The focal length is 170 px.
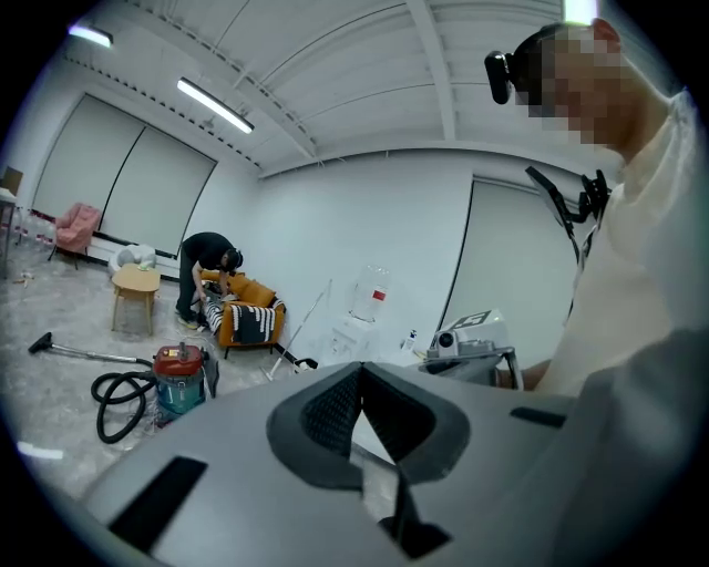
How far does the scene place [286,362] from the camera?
5.818 ft

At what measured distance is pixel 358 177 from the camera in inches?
73.03

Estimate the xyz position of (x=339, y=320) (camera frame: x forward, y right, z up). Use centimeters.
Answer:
(126.5, -13.7, -29.1)

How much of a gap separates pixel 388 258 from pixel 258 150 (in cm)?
331.8

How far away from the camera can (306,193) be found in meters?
2.26

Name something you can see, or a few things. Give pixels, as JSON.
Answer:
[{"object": "vacuum cleaner", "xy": [180, 377]}]

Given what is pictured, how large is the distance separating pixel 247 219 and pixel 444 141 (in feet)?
12.12

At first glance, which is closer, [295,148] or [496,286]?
[496,286]

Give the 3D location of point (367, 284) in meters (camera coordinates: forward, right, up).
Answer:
(1.287, 0.077, -0.009)

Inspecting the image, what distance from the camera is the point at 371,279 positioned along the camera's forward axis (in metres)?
1.28

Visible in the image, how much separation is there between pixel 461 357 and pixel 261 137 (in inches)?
143.13

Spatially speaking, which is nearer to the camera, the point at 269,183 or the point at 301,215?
the point at 301,215

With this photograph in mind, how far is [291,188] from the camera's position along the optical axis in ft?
8.19

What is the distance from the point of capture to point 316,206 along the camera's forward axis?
208.7 centimetres

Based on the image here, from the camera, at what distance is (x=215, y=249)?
145.3 centimetres

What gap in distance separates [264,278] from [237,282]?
391 mm

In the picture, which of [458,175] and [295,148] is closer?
[458,175]

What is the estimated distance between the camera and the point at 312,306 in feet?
5.43
